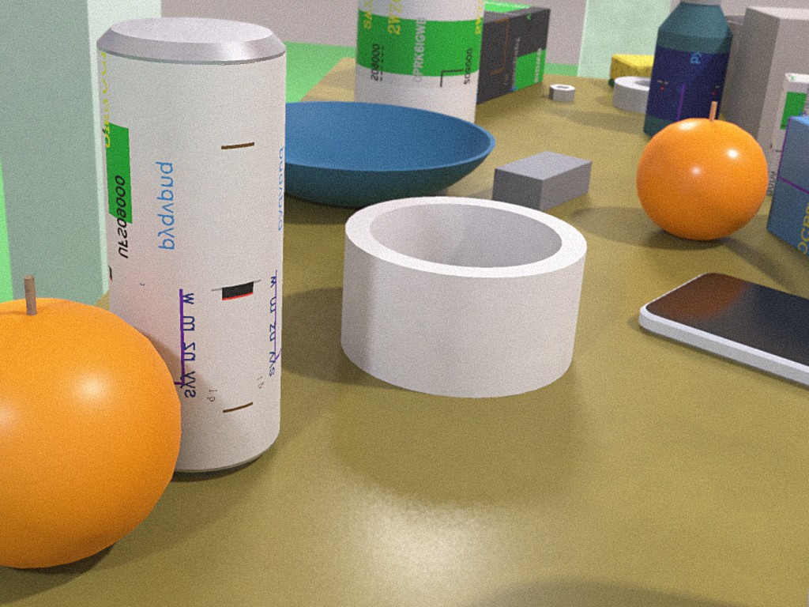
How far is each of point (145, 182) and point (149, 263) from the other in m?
0.024

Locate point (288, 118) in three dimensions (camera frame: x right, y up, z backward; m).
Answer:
(-0.074, 0.117, -0.674)

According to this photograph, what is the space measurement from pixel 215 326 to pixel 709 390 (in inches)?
7.97

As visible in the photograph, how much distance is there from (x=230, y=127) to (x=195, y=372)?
0.244ft

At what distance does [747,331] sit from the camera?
44.5cm

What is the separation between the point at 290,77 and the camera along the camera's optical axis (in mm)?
4345

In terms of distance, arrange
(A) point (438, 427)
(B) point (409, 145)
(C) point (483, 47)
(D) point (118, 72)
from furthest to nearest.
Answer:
1. (C) point (483, 47)
2. (B) point (409, 145)
3. (A) point (438, 427)
4. (D) point (118, 72)

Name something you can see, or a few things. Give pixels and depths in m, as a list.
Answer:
- bowl [376,148]: 0.678 m
- block [541,181]: 0.598 m

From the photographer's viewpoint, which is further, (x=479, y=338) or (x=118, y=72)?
(x=479, y=338)

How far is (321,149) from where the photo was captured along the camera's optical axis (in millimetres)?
672

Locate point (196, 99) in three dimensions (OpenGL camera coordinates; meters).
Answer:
(-0.056, 0.054, -0.282)

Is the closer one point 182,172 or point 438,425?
point 182,172

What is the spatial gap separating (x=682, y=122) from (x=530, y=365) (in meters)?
0.233

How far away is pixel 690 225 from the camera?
556mm

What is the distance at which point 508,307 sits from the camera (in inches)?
14.96

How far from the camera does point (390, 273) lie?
0.384 m

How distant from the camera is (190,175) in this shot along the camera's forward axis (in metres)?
0.290

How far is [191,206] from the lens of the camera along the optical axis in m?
0.294
